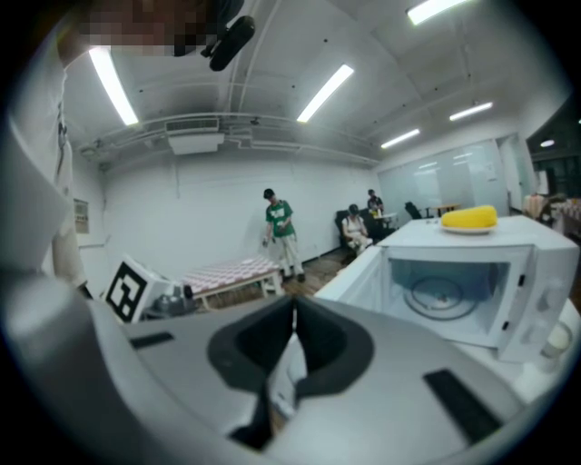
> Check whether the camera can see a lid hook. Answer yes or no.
No
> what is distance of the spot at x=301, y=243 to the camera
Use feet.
About 11.0ft
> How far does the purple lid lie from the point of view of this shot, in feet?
Not in frame
